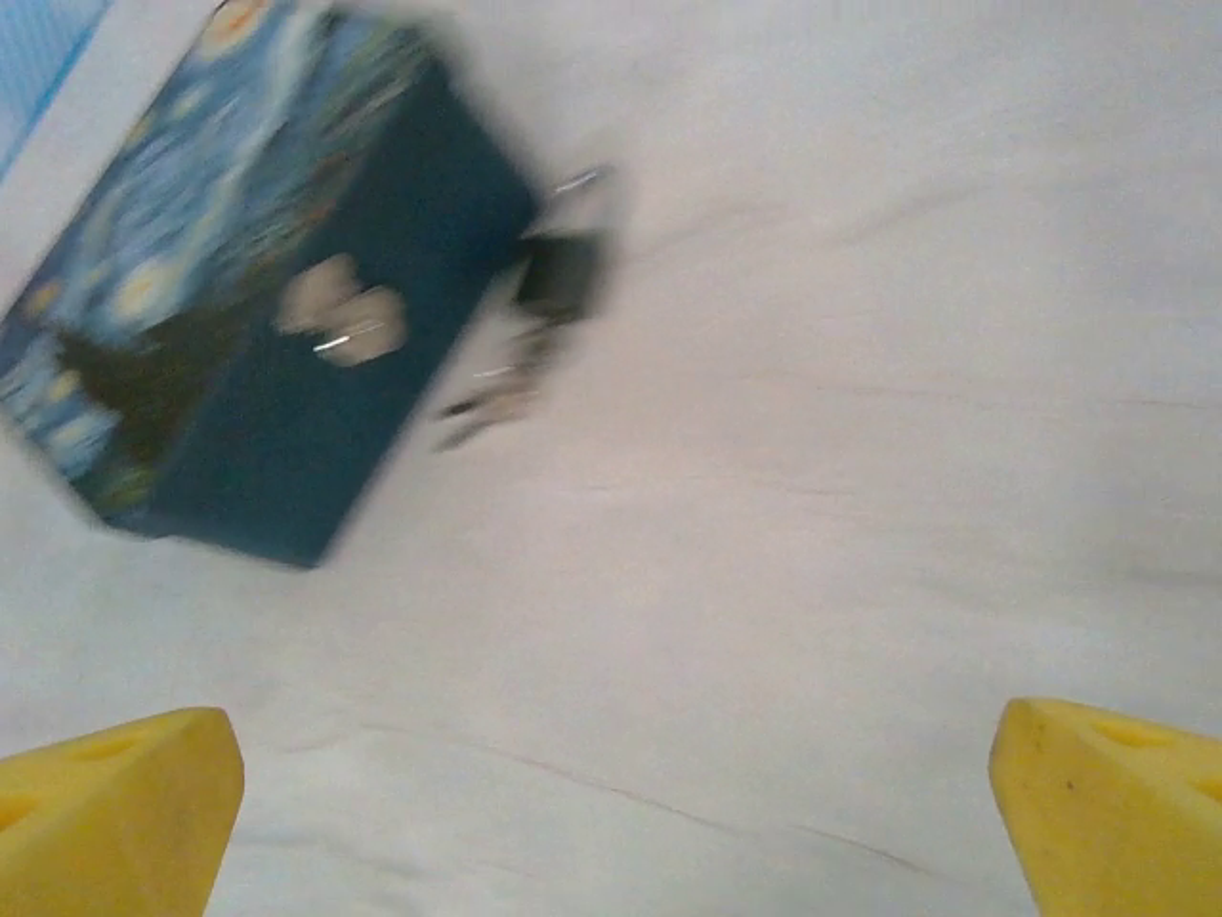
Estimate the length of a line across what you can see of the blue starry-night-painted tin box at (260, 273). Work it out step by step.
Physical span ~ 13.7 cm
Endpoints: (106, 174), (429, 381)
Apparent span = sqrt((429 - 106)**2 + (381 - 174)**2) = 384 px
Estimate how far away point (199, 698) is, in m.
0.266
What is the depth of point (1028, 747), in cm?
8.6
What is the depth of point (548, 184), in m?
0.277
